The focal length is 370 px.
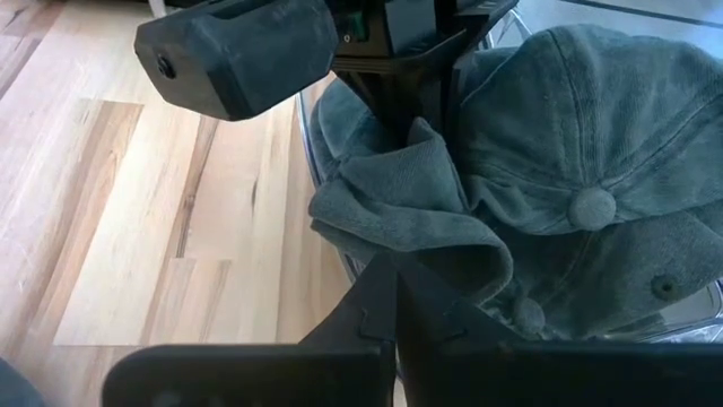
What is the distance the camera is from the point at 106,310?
0.657ft

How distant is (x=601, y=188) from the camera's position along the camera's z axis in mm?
146

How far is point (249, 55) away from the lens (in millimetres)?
97

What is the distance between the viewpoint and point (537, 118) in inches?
6.02

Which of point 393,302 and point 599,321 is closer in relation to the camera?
point 393,302

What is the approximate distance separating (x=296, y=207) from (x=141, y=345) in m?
0.120

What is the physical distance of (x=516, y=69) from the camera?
158mm

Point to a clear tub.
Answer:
[306,137]

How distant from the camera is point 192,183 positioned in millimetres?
250

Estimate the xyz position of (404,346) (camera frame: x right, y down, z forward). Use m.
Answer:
(0.011, 0.032, 0.084)

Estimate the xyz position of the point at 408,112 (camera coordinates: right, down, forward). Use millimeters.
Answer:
(21, -40, 157)

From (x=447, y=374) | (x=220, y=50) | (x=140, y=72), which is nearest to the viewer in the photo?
(x=447, y=374)

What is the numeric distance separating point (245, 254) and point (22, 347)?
117 millimetres

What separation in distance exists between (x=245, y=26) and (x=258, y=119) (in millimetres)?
200

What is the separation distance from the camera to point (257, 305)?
216 millimetres

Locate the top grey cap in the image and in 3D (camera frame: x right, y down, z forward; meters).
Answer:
[542,124], at (0.077, -0.034, 0.152)

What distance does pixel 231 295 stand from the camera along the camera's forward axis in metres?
0.216

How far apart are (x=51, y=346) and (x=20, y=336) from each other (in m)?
0.016

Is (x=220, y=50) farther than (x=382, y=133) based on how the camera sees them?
No
